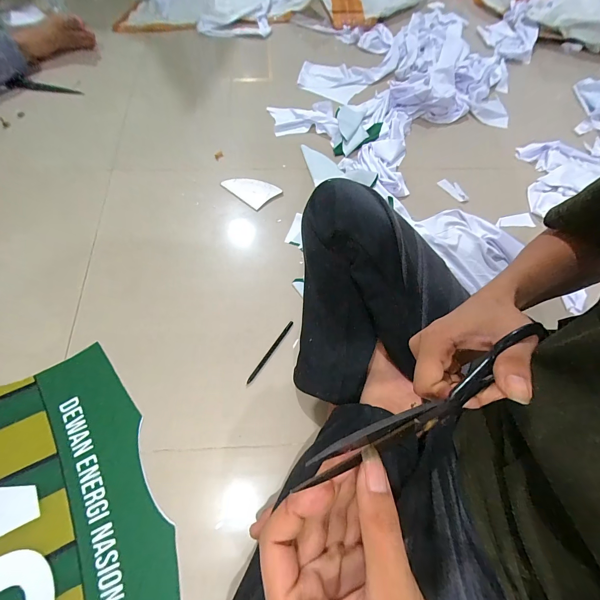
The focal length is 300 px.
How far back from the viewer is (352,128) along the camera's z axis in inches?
28.67

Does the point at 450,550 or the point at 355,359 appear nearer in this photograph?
the point at 450,550

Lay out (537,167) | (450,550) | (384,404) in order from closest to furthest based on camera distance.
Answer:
(450,550), (384,404), (537,167)

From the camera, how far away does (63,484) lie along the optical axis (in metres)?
0.46

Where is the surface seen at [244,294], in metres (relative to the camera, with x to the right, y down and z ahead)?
(-0.107, -0.010, 0.580)

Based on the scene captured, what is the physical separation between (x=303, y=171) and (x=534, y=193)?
1.775 feet

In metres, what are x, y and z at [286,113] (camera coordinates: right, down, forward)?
(-0.033, -0.465, 0.751)

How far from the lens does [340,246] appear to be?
452 millimetres

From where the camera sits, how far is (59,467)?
0.47m

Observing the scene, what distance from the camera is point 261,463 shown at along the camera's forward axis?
1.599 ft

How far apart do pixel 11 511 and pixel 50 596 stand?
0.13 meters

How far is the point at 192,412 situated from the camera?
0.51 metres

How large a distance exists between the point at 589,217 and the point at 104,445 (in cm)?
71.8

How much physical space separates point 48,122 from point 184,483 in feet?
3.19

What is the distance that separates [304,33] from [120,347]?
1.04 m

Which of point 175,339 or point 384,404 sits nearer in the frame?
point 384,404

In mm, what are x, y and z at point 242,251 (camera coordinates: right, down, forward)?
(-116, -98, 610)

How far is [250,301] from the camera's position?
576 mm

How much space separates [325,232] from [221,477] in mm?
416

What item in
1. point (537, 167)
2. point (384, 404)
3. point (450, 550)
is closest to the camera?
point (450, 550)

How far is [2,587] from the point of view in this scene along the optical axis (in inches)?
16.27

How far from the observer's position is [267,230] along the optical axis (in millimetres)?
636

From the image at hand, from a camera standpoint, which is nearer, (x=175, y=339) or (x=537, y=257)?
(x=537, y=257)
